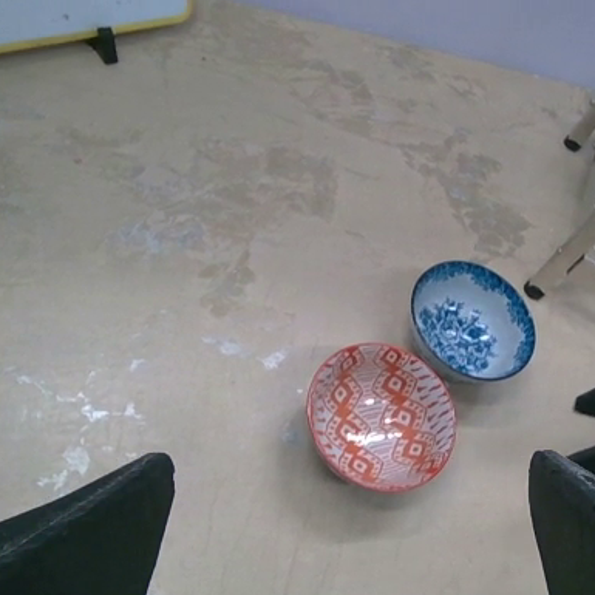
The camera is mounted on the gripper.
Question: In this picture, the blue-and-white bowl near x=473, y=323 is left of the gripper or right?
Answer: right

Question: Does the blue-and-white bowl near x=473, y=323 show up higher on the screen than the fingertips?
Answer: yes

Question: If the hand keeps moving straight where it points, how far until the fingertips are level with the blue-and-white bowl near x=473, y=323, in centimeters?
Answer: 33.1

